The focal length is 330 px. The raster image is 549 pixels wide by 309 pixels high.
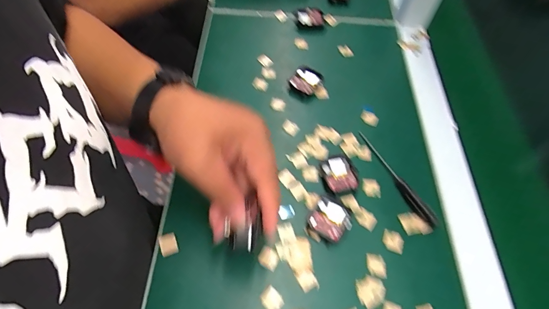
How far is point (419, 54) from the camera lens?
1.623 ft

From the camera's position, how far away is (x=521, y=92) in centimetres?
116.8

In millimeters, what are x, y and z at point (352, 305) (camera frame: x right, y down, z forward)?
(72, 139, 307)

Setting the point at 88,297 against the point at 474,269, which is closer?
the point at 88,297

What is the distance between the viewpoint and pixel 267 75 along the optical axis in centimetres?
46.3

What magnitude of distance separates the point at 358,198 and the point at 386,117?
125 mm

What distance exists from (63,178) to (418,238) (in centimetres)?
32.0

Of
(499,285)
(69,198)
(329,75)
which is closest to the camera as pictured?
(69,198)

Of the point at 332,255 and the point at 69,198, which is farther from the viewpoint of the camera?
the point at 332,255

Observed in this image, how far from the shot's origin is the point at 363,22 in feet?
1.754

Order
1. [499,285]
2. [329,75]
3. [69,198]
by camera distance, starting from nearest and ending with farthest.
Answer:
[69,198]
[499,285]
[329,75]

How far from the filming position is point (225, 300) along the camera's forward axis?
308 millimetres

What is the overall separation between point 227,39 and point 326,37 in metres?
0.152

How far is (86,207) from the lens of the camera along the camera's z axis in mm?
232

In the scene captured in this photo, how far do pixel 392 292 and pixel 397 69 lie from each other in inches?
12.22

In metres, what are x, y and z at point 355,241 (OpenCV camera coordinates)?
(0.083, 0.089, 0.342)

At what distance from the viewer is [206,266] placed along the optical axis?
321mm

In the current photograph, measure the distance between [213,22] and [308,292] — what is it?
0.415m

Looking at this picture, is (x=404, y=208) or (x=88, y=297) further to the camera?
(x=404, y=208)

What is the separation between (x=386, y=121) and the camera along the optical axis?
42.5 cm

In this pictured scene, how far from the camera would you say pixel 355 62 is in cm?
49.0

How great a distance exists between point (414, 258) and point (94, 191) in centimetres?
29.4

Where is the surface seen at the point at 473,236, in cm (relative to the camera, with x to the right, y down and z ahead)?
(21.1, 8.7, 35.4)
